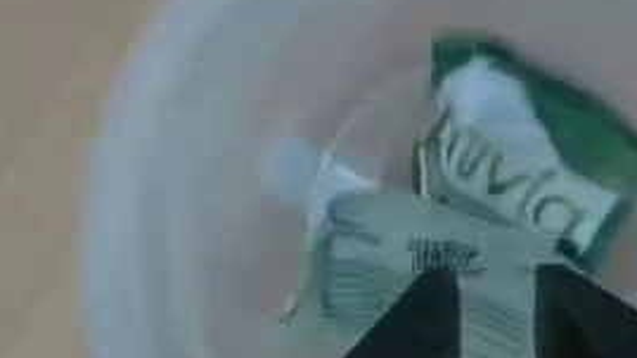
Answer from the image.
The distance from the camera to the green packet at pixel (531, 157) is 13.9 cm.
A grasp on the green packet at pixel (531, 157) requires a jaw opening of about 4.0 cm.
